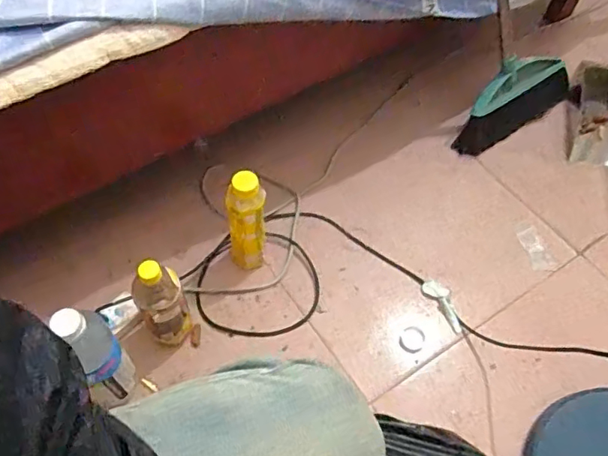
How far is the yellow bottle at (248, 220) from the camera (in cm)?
88.5
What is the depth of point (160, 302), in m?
0.78
